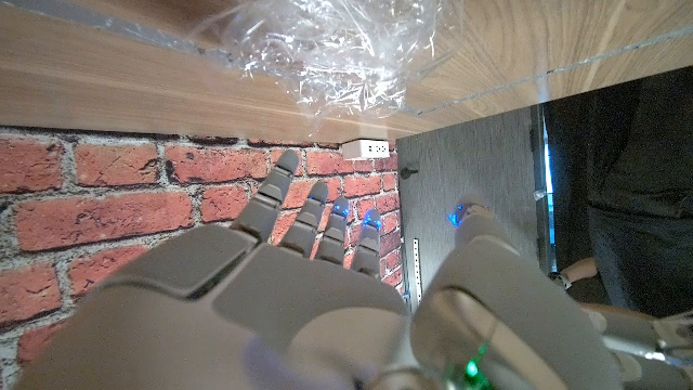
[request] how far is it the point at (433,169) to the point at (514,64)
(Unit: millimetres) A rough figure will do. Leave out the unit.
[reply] 1660
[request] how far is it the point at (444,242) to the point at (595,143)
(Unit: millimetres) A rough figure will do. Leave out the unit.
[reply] 1125
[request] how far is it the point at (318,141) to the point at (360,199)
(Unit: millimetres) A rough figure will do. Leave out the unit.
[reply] 228
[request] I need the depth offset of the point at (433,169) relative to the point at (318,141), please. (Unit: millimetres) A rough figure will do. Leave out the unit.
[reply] 1267
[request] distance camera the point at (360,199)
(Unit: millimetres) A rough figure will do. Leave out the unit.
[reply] 763
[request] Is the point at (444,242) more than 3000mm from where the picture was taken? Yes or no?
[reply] No.
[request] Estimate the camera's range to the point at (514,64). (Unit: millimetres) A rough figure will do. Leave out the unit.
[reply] 290
